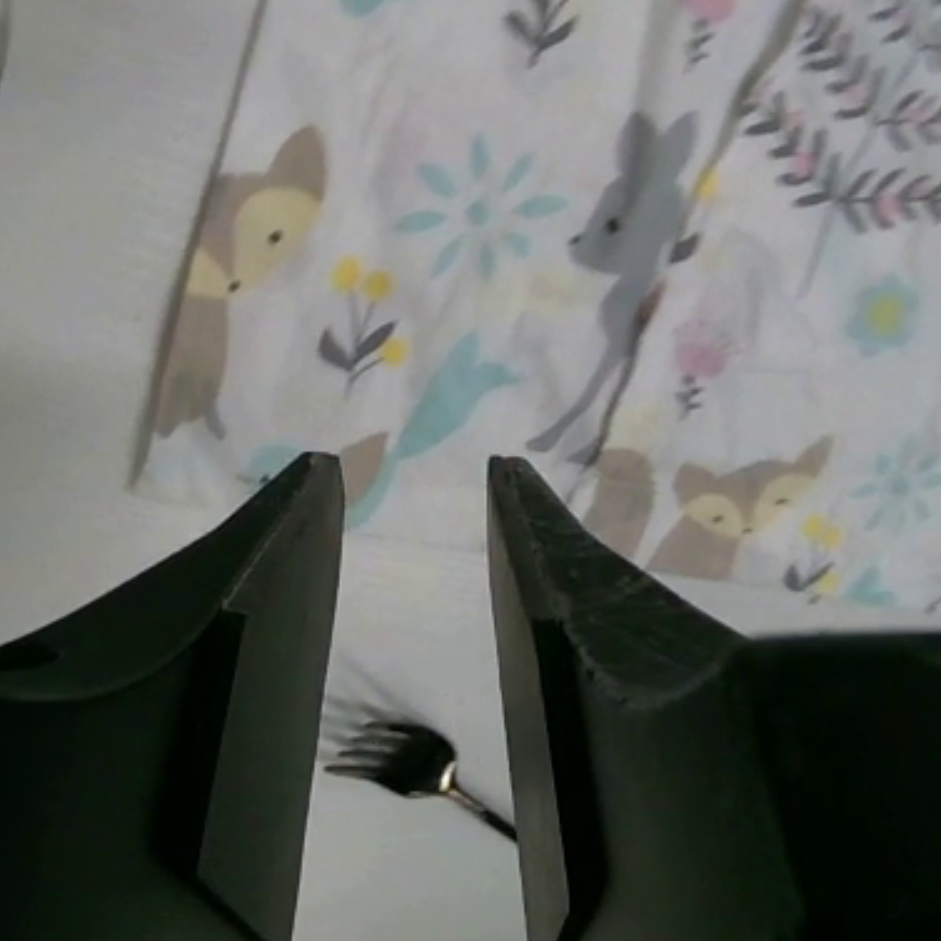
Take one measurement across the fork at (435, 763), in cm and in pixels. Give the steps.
Physical size ≈ 2.1 cm
Edge pixels: (423, 796), (445, 737)
Apparent size = √((445 − 423)² + (796 − 737)²) = 63 px
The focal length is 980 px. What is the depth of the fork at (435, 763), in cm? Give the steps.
Distance from the camera = focal length × physical size ÷ apparent size = 980 × 2.1 ÷ 63 = 32.7 cm
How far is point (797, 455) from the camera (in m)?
0.314
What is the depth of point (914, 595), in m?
0.359
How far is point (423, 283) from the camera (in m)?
0.249
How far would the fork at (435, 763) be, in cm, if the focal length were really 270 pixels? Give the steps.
Distance from the camera = focal length × physical size ÷ apparent size = 270 × 2.1 ÷ 63 = 9.0 cm
